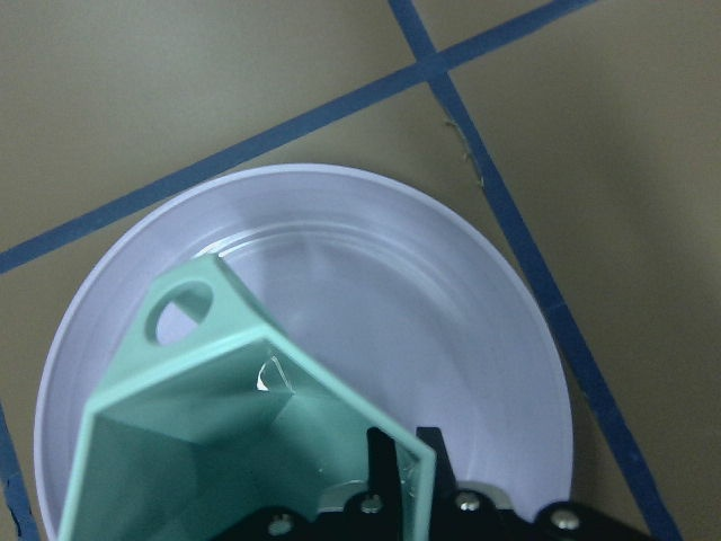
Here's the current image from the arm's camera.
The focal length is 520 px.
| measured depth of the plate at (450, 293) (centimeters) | 20.3 |
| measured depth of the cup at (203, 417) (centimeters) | 15.8 |
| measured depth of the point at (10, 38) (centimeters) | 25.8 |
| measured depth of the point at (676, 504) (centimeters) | 19.6 |
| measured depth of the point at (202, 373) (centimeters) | 12.6 |
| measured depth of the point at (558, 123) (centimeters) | 22.1 |
